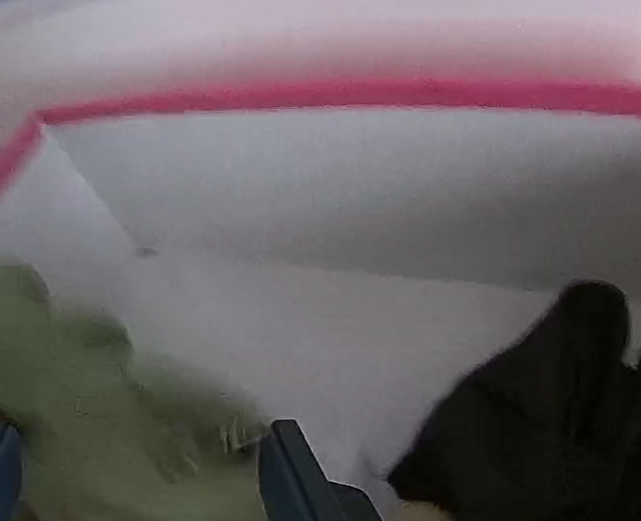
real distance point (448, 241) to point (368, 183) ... 37 mm
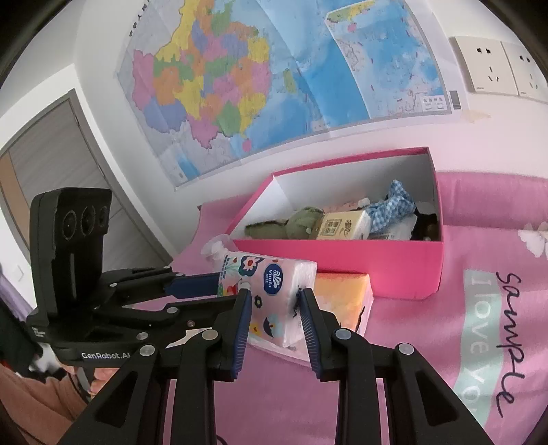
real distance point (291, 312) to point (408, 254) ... 109 mm
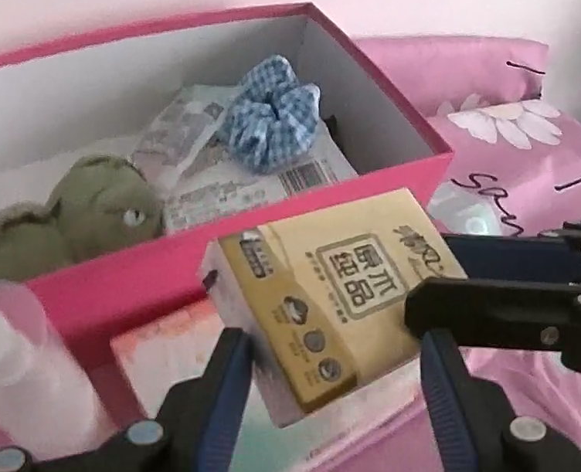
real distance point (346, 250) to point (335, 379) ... 37 mm
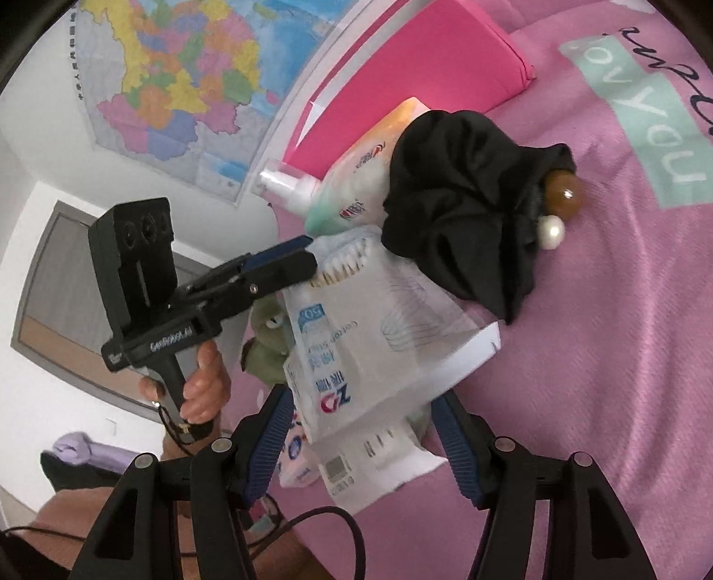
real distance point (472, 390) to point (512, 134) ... 155 mm
